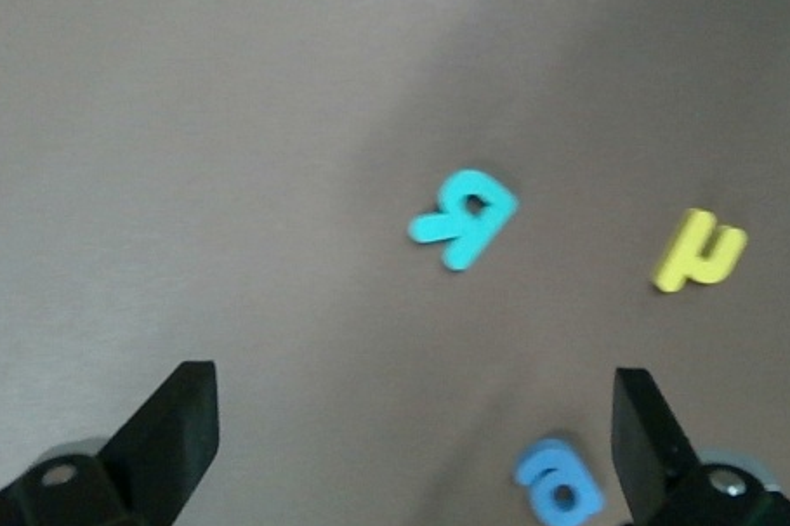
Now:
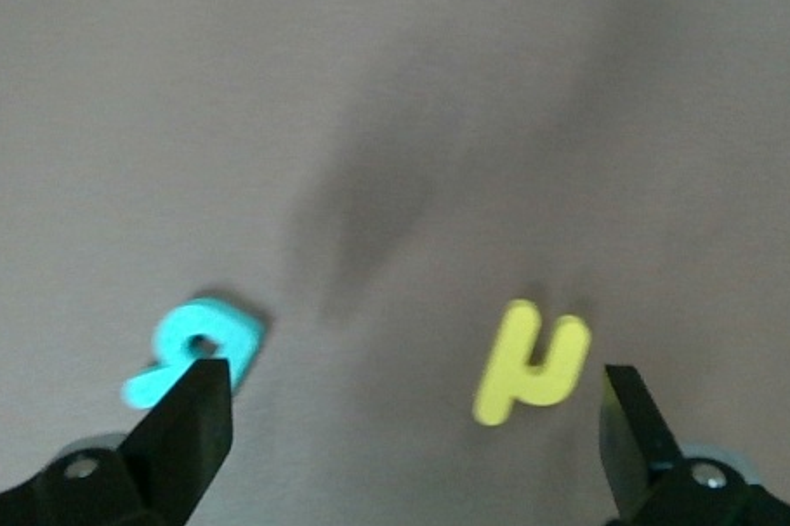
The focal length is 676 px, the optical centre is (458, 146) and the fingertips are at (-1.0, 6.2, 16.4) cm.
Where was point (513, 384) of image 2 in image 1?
[686, 266]
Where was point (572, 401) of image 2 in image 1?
[728, 283]
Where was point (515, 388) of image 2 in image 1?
[688, 269]
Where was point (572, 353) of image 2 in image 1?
[731, 249]
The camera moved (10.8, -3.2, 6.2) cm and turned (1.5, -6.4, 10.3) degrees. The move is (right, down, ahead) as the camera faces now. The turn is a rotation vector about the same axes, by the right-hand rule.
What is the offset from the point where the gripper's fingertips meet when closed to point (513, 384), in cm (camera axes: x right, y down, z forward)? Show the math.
Match in image 1: (686, 266)
Lens distortion: small
With the camera's turn undone = (686, 266) rotated by (-1.5, 6.4, -10.3) degrees = (795, 238)
Parallax in x = 795 - 513 = 282 px
Pixels from centre = 795 - 458 = 337 px
Depth = (focal length · move right - pixels from centre · move ahead) / parallax = (676 · 10.8 - 337 · 6.2) / 282 = (7300.8 - 2089.4) / 282 = 5211.4 / 282 = 18.5 cm
Right of the camera = (x - centre x) · depth / focal length = (513 - 458) · 18.5 / 676 = 1.5 cm
Down from the camera = (y - centre y) · depth / focal length = (384 - 146) · 18.5 / 676 = 6.5 cm
From the fingertips = (right, down, depth) - fingertips = (1.5, 6.5, 18.5) - (-1.0, 6.2, 16.4) = (2.5, 0.3, 2.1) cm
Between the fingers? no
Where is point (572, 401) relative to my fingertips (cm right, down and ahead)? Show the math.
Match in image 1: (728, 283)
Lens distortion: small
With the camera's turn undone = (728, 283) rotated by (-1.5, 6.4, -10.3) degrees = (845, 249)
Parallax in x = 845 - 572 = 273 px
Pixels from centre = 845 - 458 = 387 px
Depth = (focal length · move right - pixels from centre · move ahead) / parallax = (676 · 10.8 - 387 · 6.2) / 273 = (7300.8 - 2399.4) / 273 = 4901.4 / 273 = 18.0 cm
Right of the camera = (x - centre x) · depth / focal length = (572 - 458) · 18.0 / 676 = 3.0 cm
Down from the camera = (y - centre y) · depth / focal length = (401 - 146) · 18.0 / 676 = 6.8 cm
From the fingertips = (right, down, depth) - fingertips = (3.0, 6.8, 18.0) - (-1.0, 6.2, 16.4) = (4.0, 0.6, 1.6) cm
Between the fingers? maybe
